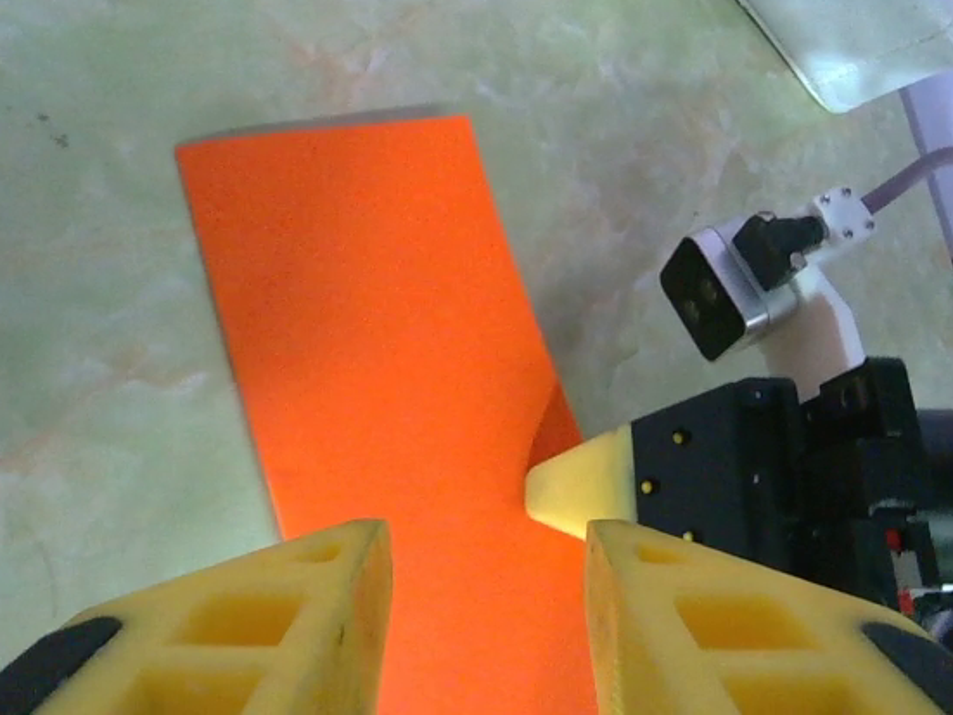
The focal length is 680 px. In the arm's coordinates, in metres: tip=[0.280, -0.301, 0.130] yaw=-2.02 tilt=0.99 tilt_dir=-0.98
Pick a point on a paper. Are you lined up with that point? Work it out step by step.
Paper: pixel (377, 334)
Where the gripper would land, going straight down: (229, 504)
Error right in the image ~ 0.041 m
Error up in the image ~ 0.054 m
Image right, in the arm's axes = (cos(yaw), sin(yaw)) = (cos(-2.02), sin(-2.02)) = (-0.434, -0.901)
Image up, in the arm's axes = (-sin(yaw), cos(yaw)) = (0.901, -0.434)
Move = error right * image right + error up * image up = 0.041 * (-0.434, -0.901) + 0.054 * (0.901, -0.434) = (0.031, -0.060) m
Goal = tip + move = (0.280, -0.301) + (0.031, -0.060) = (0.311, -0.361) m
Length of the move = sqrt(0.031**2 + (-0.060)**2) = 0.068 m
Lined up (within 0.02 m)? 0.068 >= 0.02, so no
